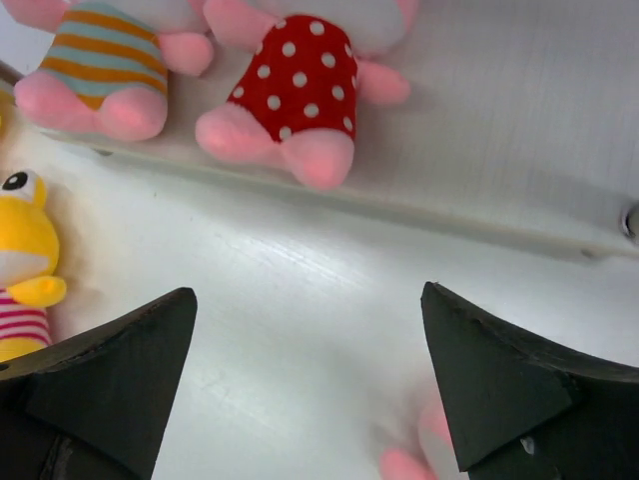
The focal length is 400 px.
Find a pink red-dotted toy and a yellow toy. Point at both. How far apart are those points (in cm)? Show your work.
Pink red-dotted toy: at (287, 117), depth ≈ 22.8 cm
Yellow toy: at (30, 245), depth ≈ 33.3 cm
Offset across the image ≈ 24.0 cm
Depth offset = 33.3 - 22.8 = 10.5 cm
Straight-line distance = √(offset across the image² + depth offset²) = √(24.0² + 10.5²) = 26.2 cm
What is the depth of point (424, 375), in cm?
30.0
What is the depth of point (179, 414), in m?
0.33
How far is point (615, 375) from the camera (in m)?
0.06
